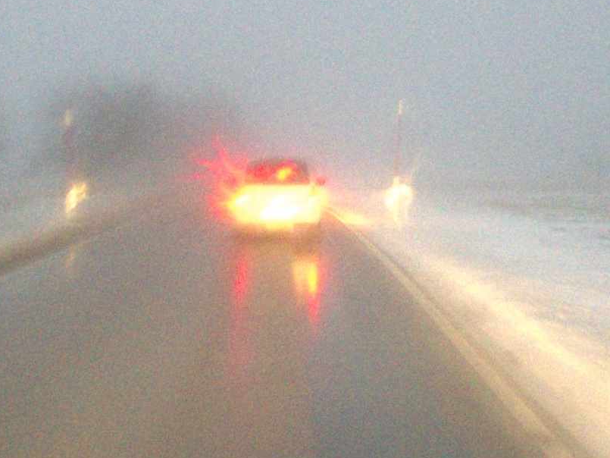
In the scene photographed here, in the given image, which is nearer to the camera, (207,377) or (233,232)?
(207,377)

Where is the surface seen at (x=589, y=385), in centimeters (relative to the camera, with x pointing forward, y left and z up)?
(809, -187, -98)

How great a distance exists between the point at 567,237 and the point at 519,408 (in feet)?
54.8

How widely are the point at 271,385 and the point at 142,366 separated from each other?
116cm

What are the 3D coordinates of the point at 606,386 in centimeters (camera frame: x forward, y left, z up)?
(809, -198, -98)

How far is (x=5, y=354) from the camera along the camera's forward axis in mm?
9147

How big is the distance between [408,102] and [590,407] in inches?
725

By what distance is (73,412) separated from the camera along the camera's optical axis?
731cm

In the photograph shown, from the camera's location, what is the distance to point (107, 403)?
7.45m

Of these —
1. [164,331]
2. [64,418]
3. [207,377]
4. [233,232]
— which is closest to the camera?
[64,418]

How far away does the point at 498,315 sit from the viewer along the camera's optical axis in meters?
11.5

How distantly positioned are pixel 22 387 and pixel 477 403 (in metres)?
2.88

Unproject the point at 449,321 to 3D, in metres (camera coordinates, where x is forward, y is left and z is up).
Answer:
(10.85, -1.28, -0.77)

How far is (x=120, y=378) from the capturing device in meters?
8.26

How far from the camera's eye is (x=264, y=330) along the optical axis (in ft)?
33.9

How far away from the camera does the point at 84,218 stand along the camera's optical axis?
25.3m

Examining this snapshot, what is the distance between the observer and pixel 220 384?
26.5ft

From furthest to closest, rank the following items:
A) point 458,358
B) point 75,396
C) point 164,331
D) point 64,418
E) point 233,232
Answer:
1. point 233,232
2. point 164,331
3. point 458,358
4. point 75,396
5. point 64,418

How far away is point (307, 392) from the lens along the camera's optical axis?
782cm

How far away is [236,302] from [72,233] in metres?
9.90

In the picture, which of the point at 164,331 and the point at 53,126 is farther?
the point at 53,126

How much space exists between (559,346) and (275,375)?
2.59m
